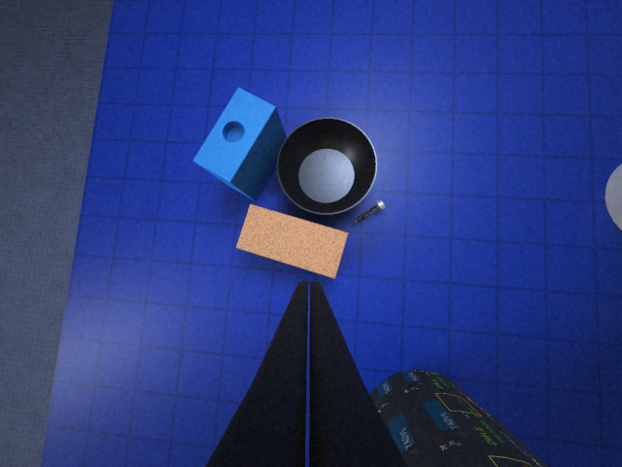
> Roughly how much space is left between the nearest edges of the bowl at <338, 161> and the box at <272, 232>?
about 0.4 inches
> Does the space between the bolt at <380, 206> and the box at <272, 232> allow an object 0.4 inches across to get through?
yes
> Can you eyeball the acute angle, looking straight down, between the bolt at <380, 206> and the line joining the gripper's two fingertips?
about 34°
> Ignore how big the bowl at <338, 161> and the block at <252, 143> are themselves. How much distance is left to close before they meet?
about 0.2 inches
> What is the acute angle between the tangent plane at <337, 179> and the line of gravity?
about 90°
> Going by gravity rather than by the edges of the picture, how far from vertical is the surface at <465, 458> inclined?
about 1°
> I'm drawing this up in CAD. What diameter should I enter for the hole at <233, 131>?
about 0.7 inches
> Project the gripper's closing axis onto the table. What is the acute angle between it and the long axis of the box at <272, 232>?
about 16°
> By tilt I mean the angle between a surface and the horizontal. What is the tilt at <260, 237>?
about 0°
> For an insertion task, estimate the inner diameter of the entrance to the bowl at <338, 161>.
about 3.6 inches
